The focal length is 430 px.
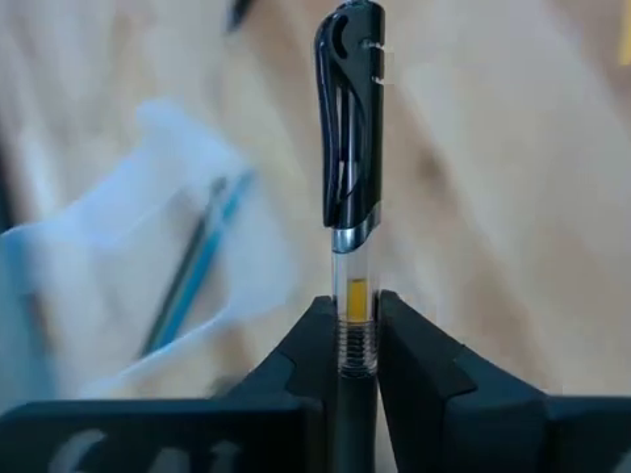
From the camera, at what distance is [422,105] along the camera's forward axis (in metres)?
0.259

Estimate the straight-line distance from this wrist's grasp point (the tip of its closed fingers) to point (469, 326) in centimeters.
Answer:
15.2

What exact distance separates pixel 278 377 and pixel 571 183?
0.704 ft

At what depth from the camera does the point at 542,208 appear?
22.6 cm

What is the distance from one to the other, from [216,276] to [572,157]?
24.1 centimetres

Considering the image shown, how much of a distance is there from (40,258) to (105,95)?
175 millimetres

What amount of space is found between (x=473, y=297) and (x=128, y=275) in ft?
0.915

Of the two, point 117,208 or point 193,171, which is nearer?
point 193,171

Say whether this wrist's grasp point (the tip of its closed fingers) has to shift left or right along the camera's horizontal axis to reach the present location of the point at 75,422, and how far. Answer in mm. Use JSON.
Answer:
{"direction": "left", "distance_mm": 30}

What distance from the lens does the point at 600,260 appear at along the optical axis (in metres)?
0.212

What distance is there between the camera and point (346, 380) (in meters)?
0.096

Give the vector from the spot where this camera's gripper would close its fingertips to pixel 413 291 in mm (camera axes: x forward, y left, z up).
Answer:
(144, -48, -12)

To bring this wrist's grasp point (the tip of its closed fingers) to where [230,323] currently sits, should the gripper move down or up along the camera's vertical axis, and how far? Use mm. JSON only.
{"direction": "down", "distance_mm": 43}

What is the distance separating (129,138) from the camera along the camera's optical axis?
37.4 centimetres

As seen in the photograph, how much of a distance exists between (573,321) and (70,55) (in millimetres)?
485

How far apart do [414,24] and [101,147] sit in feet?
0.957

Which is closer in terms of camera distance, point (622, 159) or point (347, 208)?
point (347, 208)

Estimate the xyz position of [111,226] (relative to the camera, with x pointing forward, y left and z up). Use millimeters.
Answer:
(377, 182, 9)

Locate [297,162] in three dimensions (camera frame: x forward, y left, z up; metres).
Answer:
(0.295, 0.012, 0.051)

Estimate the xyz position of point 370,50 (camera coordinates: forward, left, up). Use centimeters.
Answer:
(9.3, -1.2, 4.0)

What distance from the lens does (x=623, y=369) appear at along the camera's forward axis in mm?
205

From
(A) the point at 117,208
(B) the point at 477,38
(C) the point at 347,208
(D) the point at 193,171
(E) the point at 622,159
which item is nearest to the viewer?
(C) the point at 347,208

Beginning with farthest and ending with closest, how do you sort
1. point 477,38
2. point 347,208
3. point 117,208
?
point 117,208, point 477,38, point 347,208

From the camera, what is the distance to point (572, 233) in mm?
219

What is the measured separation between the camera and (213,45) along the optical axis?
1.109ft

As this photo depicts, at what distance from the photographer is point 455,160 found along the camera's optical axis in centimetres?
24.8

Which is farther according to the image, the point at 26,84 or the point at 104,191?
the point at 26,84
